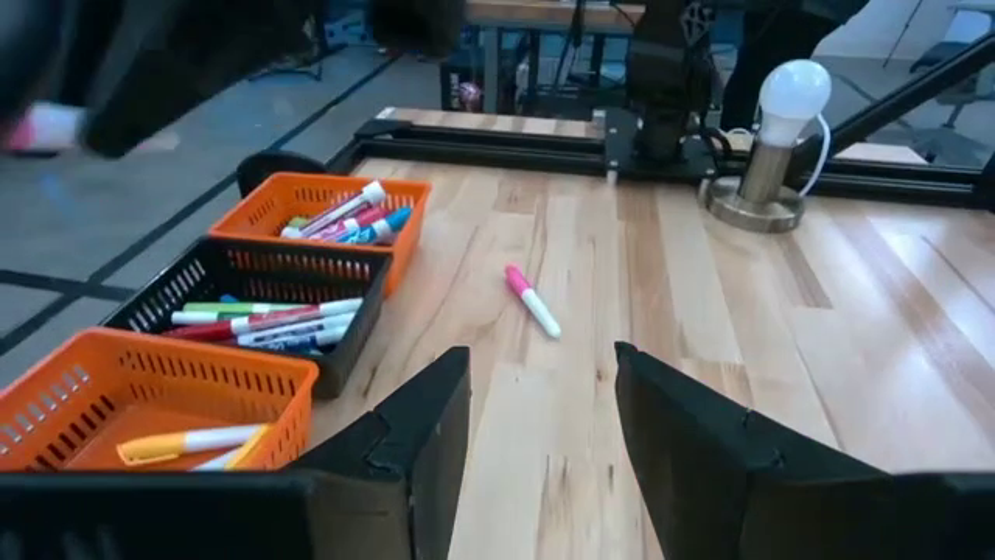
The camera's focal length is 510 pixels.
Input: If this image were projected onto a see-through screen, is the black bin near (271, 273) on the right or left for viewers behind the screen?
Output: right
Input: Sharing only one half of the picture, right or left, which half would mostly show the black bin near (271, 273)?
Output: left
